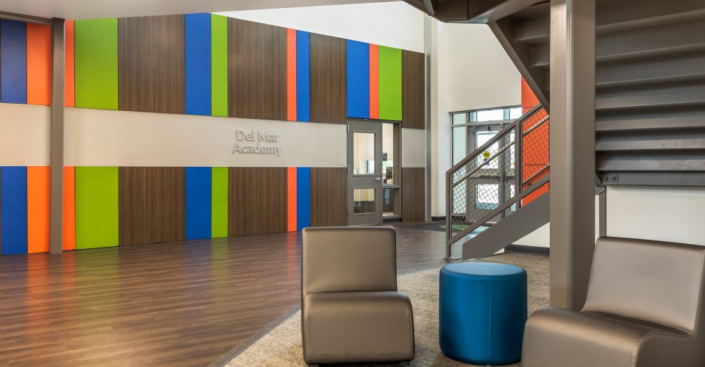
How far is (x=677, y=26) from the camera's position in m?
4.52

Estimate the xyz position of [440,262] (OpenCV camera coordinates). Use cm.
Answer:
(110, 98, 728)

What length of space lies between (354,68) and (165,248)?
527cm

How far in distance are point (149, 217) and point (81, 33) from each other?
290cm

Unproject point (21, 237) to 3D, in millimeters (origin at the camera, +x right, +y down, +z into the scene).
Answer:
(-4561, 748, 8132)

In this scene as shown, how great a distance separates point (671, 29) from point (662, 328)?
2.71m

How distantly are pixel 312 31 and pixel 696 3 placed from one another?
25.5 ft

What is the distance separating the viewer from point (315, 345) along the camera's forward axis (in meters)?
3.43

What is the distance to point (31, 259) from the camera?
766cm

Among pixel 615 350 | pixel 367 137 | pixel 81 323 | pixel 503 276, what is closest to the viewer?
pixel 615 350

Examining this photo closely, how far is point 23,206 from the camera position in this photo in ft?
26.7

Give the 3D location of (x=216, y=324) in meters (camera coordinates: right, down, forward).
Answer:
(-1.05, 1.09, 4.56)

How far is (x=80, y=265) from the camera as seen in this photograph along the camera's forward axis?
7.18 meters

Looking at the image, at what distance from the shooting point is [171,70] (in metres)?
9.35

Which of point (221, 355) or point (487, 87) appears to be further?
point (487, 87)

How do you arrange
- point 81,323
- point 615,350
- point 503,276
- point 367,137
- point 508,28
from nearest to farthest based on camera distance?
point 615,350 → point 503,276 → point 81,323 → point 508,28 → point 367,137

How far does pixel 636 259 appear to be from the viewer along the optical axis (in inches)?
127

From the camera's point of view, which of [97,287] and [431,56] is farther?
[431,56]

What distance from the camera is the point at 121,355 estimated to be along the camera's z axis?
3.79 m

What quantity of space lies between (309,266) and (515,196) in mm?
3793

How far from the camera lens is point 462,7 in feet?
16.9

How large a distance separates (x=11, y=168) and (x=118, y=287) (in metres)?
3.40
